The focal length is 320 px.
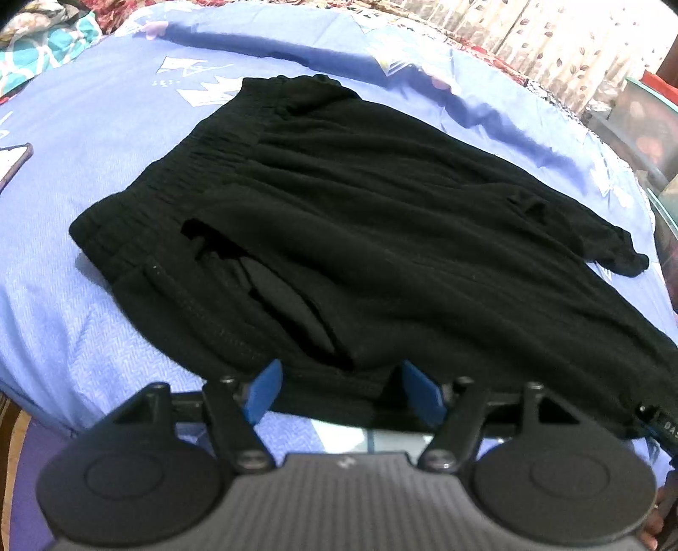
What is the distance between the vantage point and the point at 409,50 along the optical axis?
460 millimetres

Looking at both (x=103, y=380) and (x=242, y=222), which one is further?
(x=242, y=222)

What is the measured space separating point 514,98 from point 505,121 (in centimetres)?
9.7

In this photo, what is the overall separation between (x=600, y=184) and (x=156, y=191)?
87.0 cm

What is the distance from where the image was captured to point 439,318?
165 millimetres

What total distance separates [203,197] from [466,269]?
0.606 feet

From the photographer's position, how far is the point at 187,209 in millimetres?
163

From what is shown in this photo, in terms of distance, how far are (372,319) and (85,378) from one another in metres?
0.149

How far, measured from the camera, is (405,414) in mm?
147

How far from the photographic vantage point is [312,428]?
0.453 feet

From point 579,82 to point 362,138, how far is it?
1479 mm

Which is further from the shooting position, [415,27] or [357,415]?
[415,27]

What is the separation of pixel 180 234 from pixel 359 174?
5.86 inches

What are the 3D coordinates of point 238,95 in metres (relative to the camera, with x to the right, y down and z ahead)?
(-0.114, -0.207, 0.272)

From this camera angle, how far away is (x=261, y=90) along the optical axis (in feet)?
0.894

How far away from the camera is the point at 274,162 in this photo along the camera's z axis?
0.716ft

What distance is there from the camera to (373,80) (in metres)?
0.464

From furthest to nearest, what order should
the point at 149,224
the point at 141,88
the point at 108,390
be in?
the point at 141,88 → the point at 149,224 → the point at 108,390

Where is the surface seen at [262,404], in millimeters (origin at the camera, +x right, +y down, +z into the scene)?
(-30, 39, 103)

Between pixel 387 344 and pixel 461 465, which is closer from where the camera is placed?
pixel 461 465

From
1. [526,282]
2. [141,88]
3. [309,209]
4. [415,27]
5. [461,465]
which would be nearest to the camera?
[461,465]

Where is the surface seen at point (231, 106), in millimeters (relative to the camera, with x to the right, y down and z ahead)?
(-112, -179, 252)

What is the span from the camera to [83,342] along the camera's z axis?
0.373ft
